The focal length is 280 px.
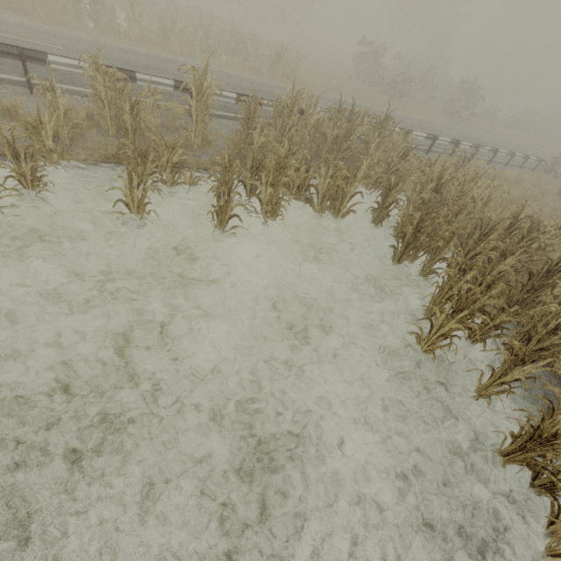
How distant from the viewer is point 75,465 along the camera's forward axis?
10.2 feet

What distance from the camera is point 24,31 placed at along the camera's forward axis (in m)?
9.94

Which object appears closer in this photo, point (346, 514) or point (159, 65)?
point (346, 514)

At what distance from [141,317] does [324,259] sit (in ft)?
13.8

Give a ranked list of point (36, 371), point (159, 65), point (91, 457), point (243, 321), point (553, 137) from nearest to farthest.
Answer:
point (91, 457) → point (36, 371) → point (243, 321) → point (159, 65) → point (553, 137)

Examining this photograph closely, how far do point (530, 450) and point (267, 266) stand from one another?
5053mm

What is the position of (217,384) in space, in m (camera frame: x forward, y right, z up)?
(4.16, -0.93, -1.54)

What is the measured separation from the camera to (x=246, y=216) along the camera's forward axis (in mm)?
7500

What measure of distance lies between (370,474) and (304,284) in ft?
11.4

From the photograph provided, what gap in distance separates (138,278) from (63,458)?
9.37 feet

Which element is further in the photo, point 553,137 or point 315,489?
point 553,137

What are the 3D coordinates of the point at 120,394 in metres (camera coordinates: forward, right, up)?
(3.72, -2.12, -1.52)

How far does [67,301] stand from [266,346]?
3.25m

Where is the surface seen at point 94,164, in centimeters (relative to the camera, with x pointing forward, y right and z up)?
(634, -421, 263)

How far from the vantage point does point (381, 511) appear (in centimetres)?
342

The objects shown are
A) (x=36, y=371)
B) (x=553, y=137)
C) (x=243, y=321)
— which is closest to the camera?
(x=36, y=371)

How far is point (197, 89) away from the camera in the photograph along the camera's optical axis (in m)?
6.59

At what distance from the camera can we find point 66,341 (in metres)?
4.00

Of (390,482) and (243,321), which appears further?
(243,321)

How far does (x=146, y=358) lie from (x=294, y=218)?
208 inches

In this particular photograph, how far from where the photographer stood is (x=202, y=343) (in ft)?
15.0

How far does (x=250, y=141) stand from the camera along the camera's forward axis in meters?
7.93

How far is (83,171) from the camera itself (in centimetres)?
623
